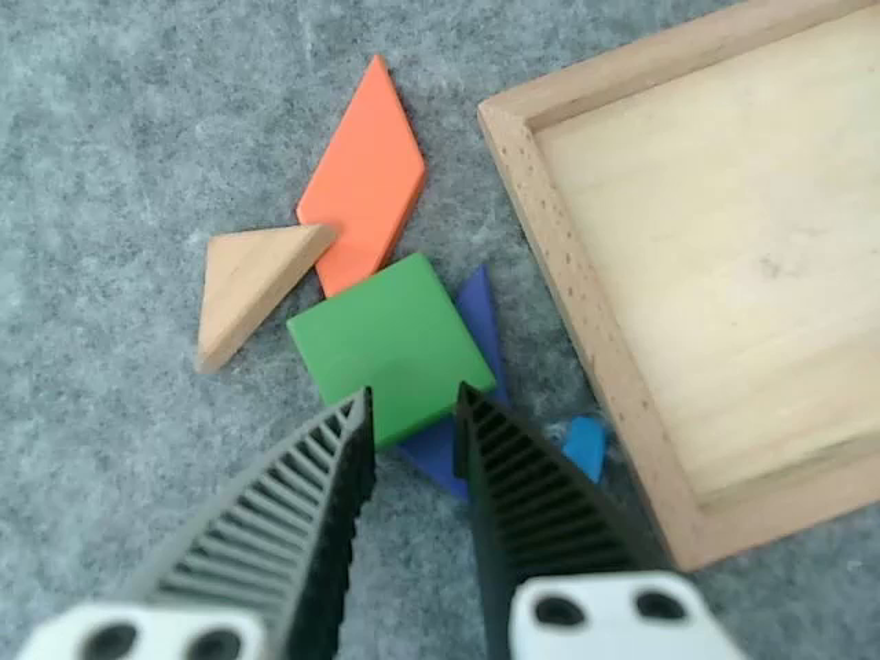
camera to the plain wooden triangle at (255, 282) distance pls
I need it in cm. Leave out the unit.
15
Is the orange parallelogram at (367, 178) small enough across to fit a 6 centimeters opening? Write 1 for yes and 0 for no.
1
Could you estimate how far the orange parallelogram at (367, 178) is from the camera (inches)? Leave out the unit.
6
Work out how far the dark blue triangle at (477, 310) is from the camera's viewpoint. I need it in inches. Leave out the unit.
6
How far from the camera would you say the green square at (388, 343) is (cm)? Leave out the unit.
14
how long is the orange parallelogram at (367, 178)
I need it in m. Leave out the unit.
0.05
